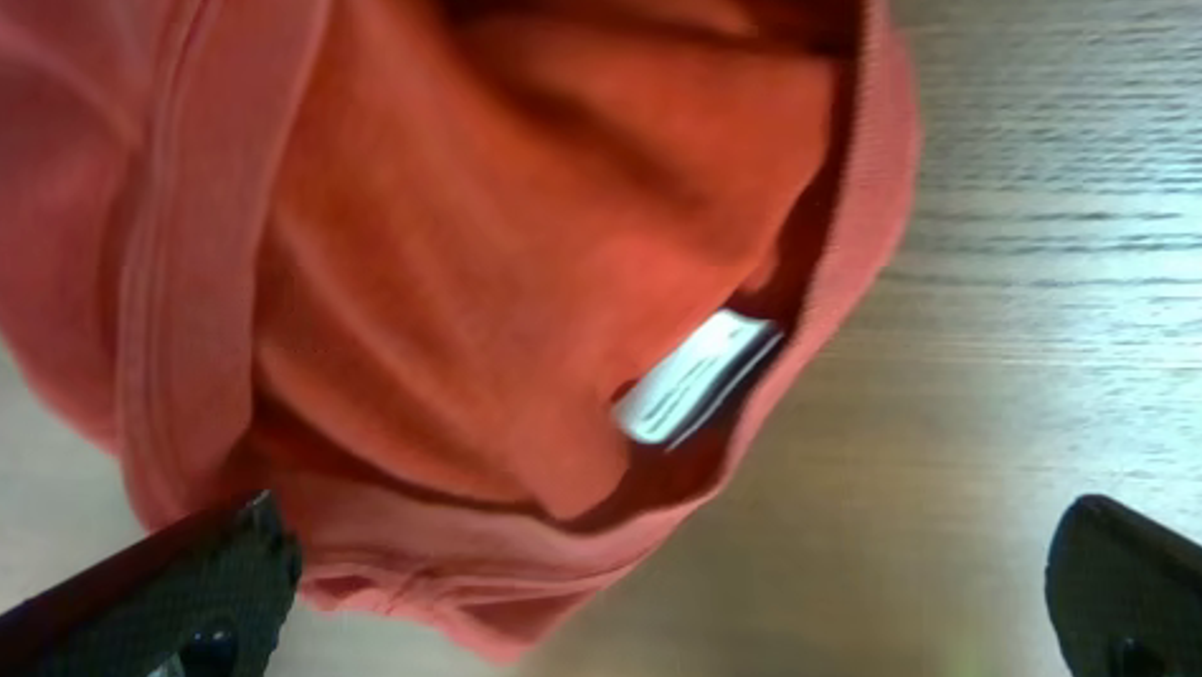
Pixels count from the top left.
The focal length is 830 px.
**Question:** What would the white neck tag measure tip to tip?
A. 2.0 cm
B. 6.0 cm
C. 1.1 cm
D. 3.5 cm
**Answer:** D. 3.5 cm

